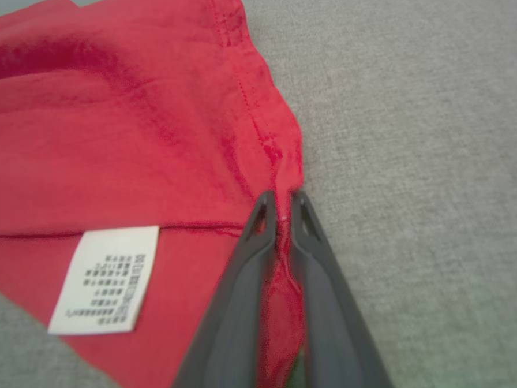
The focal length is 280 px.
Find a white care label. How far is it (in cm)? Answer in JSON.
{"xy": [102, 279], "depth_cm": 8.4}
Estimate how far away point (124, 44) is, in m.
0.12
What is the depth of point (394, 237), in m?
0.09
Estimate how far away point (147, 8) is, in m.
0.14
